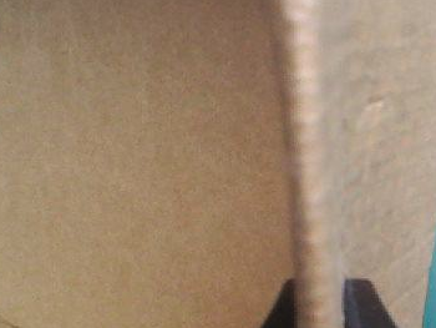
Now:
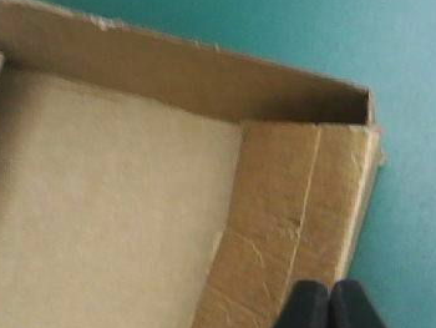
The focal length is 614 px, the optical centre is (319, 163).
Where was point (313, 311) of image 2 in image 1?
on the gripper
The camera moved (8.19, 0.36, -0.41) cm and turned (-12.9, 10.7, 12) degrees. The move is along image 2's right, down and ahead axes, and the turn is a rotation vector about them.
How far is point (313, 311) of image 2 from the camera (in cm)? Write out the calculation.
In image 1: it moves with the camera, so can't triangulate
Depth by eye ≈ 10.3 cm
